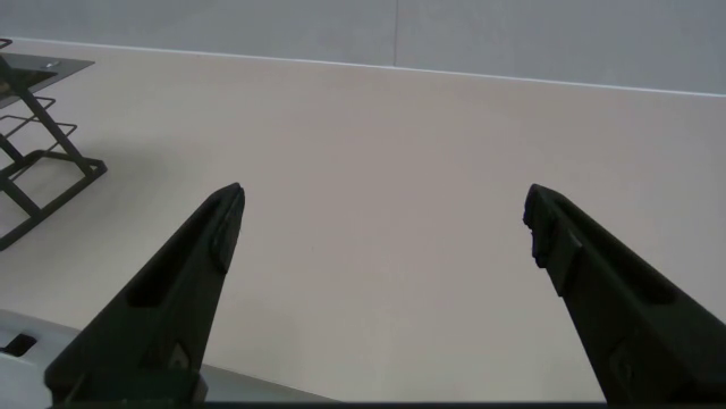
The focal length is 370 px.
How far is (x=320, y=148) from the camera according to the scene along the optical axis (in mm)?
483

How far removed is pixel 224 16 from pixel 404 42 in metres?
0.355

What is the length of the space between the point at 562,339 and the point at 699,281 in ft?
0.510

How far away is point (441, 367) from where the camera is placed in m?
0.282

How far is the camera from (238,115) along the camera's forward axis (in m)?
0.547

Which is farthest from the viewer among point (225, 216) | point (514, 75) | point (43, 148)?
point (514, 75)

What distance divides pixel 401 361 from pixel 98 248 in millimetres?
322

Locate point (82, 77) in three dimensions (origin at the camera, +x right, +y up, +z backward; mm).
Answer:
(-514, 240, -672)

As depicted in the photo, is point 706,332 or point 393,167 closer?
point 706,332

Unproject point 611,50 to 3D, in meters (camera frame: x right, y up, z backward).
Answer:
(0.408, 0.254, -0.586)

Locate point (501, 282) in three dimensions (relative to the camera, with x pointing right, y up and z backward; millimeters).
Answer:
(129, -68, -333)

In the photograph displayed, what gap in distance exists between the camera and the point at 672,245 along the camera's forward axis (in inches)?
14.17

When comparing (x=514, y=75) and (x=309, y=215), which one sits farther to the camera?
(x=514, y=75)

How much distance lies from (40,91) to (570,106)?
876mm

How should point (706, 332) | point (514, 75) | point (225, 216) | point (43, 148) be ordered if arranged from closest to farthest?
point (706, 332)
point (225, 216)
point (43, 148)
point (514, 75)

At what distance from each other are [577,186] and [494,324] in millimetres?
217

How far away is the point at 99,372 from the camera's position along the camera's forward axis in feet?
0.198

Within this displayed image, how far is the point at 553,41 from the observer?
0.598 meters

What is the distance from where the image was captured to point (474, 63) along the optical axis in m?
0.651

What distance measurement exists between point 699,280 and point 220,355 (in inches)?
16.75

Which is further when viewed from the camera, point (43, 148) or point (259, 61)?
point (259, 61)

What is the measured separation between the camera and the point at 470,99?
562mm

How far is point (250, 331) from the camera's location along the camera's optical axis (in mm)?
305
